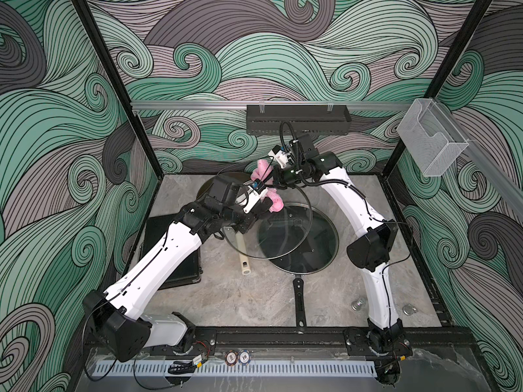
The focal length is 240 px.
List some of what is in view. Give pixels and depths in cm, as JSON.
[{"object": "white slotted cable duct", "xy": [100, 369], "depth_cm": 71.1}, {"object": "small metal knob", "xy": [356, 305], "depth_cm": 80.4}]
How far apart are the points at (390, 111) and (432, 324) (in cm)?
81.4
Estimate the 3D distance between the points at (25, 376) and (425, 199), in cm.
137.6
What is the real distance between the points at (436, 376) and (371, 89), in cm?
98.0
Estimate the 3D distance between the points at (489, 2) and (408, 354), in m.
1.080
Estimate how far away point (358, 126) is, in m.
1.067
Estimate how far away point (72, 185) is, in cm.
71.0
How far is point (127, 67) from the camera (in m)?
0.874
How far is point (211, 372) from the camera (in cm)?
70.4
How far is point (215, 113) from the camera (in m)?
1.028
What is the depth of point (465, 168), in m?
0.796
